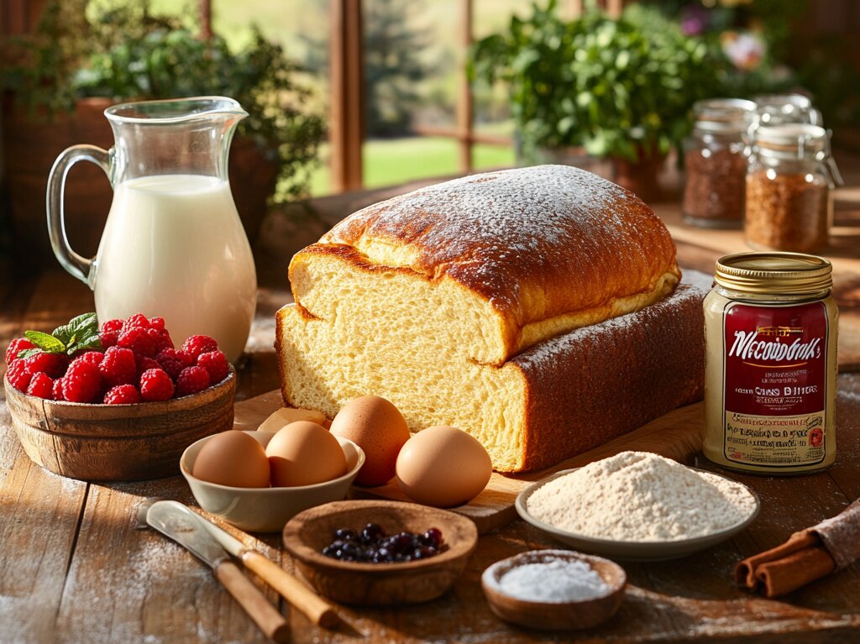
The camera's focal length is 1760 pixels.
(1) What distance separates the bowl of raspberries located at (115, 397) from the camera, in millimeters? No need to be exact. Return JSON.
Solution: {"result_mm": 938}
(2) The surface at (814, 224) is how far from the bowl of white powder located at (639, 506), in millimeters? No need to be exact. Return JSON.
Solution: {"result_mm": 616}
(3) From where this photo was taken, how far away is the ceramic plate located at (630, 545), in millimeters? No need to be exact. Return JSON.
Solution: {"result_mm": 840}
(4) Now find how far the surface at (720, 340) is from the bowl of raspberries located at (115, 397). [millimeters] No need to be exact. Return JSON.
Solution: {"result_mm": 326}
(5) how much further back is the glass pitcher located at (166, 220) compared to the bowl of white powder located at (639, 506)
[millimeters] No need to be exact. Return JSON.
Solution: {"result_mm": 235}
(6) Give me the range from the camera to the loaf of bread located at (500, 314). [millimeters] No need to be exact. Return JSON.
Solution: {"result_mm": 959}
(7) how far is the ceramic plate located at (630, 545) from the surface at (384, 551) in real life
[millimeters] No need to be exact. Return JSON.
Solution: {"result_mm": 118}
